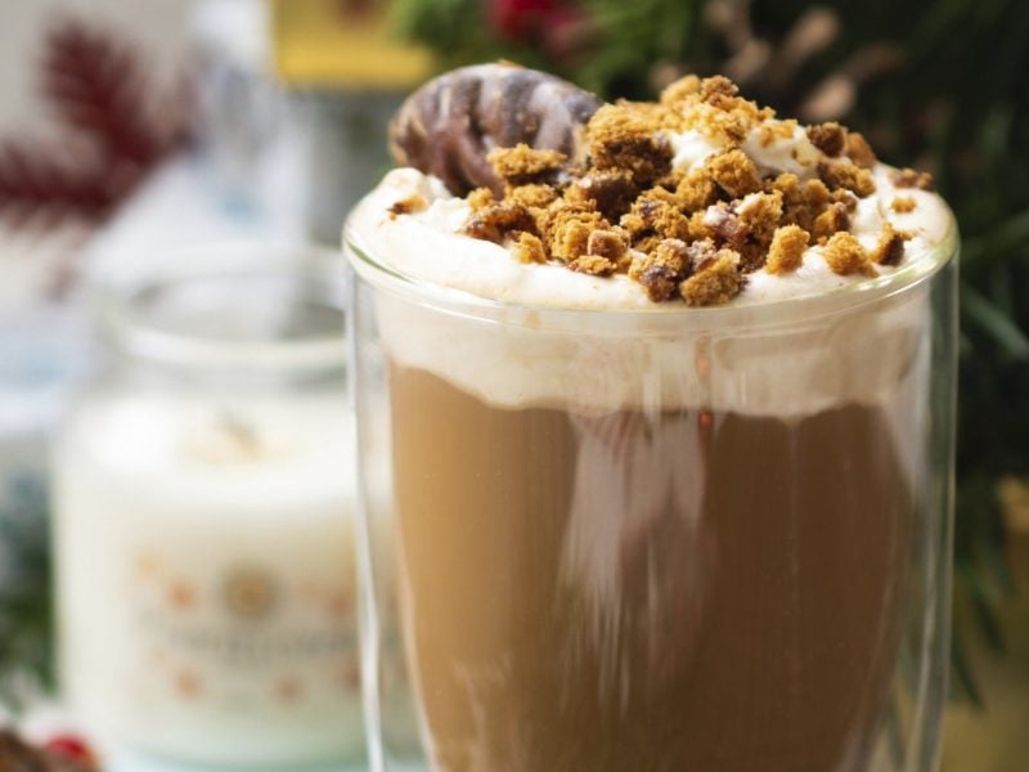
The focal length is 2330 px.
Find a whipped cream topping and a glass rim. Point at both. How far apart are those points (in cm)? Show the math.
Whipped cream topping: at (643, 328), depth ≈ 30.9 cm
Glass rim: at (647, 315), depth ≈ 30.8 cm
Offset across the image ≈ 0.2 cm
Depth offset = 30.9 - 30.8 = 0.1 cm
Straight-line distance = √(offset across the image² + depth offset²) = √(0.2² + 0.1²) = 0.2 cm
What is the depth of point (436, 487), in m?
0.334
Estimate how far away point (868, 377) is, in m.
0.325
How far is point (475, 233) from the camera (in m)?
0.323
